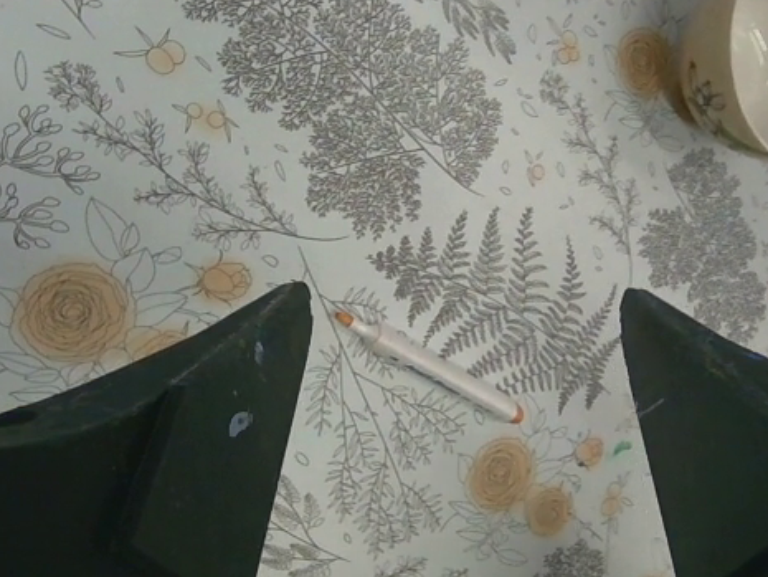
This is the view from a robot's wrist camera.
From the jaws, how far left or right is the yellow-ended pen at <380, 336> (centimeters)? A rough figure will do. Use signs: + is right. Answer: -4
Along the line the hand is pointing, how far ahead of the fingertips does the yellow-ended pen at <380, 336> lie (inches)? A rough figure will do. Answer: 3
